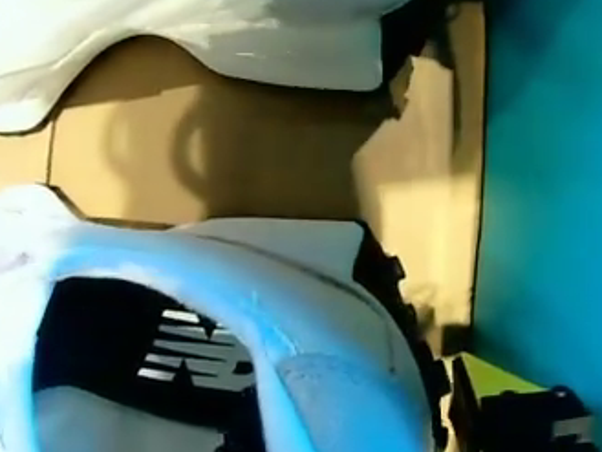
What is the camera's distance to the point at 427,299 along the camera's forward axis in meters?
0.155

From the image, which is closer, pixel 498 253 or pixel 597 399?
pixel 597 399

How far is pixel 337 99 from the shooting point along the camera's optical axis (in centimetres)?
15.5

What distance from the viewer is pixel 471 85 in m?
0.151

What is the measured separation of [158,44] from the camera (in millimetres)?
160

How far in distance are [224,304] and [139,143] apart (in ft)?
0.379

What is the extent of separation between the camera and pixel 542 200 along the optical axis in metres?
0.104

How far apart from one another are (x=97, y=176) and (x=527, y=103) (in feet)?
0.602

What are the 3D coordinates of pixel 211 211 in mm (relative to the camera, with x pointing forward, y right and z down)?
(160, -38, -6)

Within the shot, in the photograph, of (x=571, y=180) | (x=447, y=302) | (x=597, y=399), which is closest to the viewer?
(x=597, y=399)

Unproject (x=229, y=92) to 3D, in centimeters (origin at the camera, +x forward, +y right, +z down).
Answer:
(15.8, -3.3, -5.6)

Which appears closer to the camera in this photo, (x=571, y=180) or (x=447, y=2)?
(x=571, y=180)

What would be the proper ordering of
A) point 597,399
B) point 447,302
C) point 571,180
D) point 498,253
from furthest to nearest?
point 447,302 → point 498,253 → point 571,180 → point 597,399

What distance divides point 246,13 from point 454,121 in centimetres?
9.8

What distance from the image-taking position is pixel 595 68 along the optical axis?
7.4cm

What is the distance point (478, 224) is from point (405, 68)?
0.075m

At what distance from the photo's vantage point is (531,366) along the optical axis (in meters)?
0.102

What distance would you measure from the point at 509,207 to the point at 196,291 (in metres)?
0.111

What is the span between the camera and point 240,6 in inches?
4.07

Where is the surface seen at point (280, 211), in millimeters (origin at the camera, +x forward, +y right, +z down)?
(158, -8, -6)

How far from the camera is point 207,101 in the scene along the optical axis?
0.523 feet

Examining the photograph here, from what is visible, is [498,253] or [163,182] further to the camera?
[163,182]

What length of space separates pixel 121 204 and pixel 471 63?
0.169 metres
